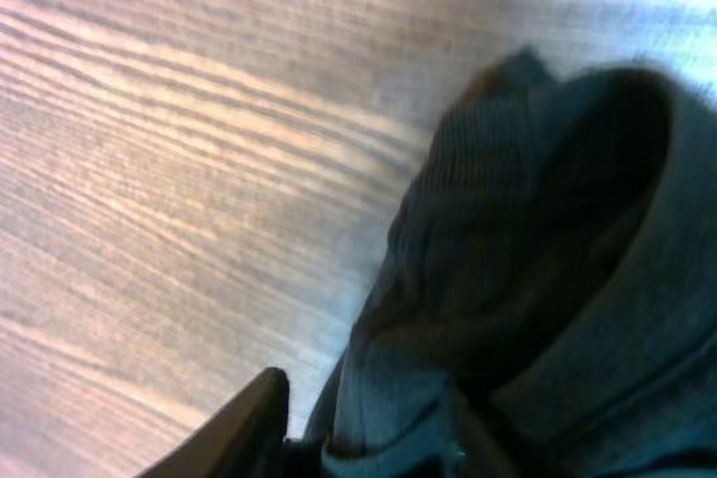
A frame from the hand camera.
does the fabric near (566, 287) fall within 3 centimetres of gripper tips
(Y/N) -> N.
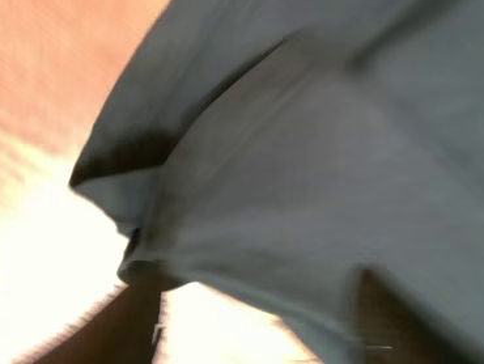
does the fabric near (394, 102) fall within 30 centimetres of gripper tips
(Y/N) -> Y.
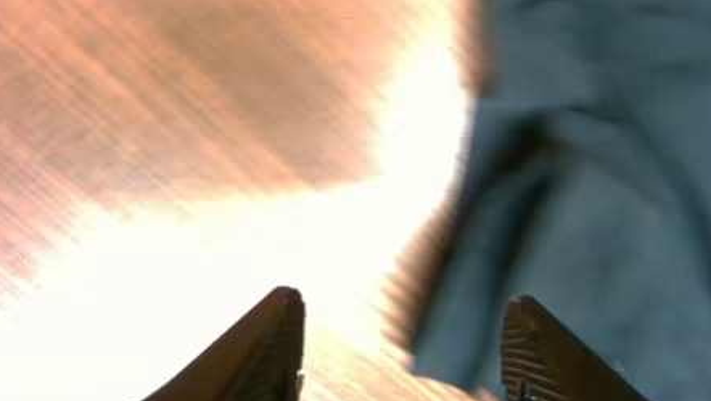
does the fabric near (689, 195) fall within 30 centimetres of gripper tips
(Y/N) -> Y.
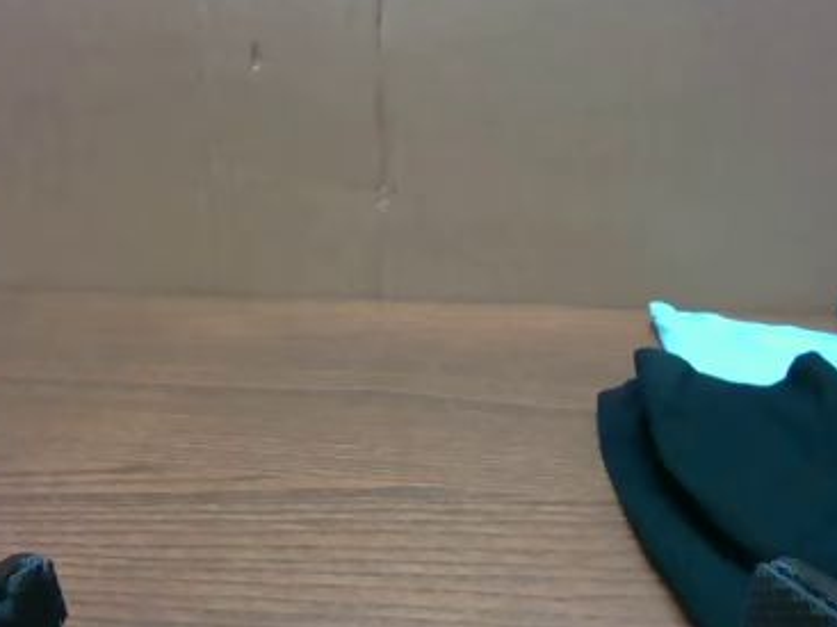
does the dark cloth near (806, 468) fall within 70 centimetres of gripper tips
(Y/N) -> Y.
